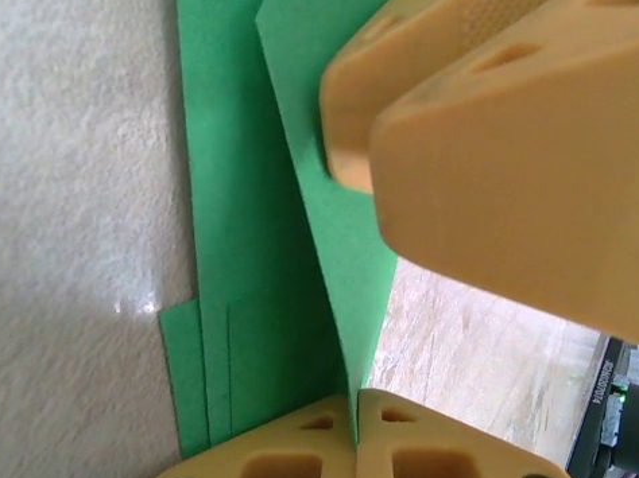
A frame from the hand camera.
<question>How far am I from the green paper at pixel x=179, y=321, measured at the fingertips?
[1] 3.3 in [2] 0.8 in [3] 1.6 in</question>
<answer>3</answer>
